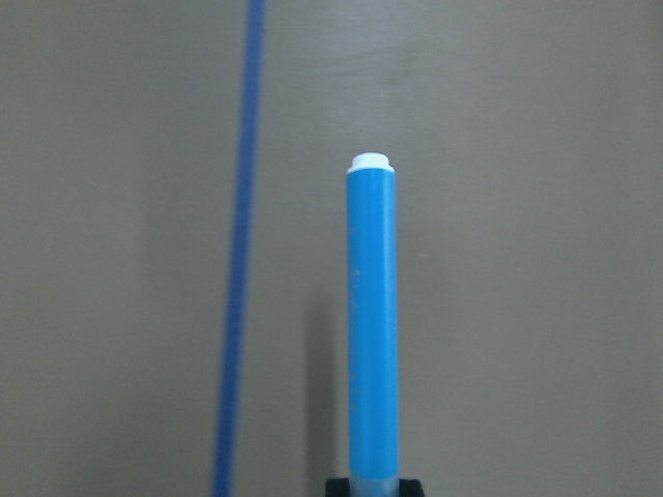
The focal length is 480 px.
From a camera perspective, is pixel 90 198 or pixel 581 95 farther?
pixel 581 95

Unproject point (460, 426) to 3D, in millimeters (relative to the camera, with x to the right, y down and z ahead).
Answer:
(71, 98, 262)

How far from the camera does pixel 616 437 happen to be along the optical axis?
0.873 feet

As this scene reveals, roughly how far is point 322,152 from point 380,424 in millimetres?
167

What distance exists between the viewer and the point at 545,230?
0.275 m

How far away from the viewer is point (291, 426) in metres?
0.257

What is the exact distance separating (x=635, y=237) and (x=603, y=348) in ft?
0.221

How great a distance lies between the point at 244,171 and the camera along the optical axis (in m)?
0.269

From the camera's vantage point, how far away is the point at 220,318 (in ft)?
0.854

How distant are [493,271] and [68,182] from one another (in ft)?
0.794

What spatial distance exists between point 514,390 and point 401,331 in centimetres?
7.1

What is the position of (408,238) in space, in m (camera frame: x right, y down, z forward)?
(0.044, -0.005, 0.270)

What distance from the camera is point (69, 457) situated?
24.9 cm

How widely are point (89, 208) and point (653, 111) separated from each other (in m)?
0.332

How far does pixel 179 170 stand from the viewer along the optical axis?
0.267m

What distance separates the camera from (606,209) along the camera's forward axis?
0.912 ft

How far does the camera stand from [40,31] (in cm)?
27.1

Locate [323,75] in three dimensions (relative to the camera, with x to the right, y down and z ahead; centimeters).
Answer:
(-0.5, -10.0, 27.7)

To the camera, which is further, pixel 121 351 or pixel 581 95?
pixel 581 95

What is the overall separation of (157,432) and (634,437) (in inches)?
10.32
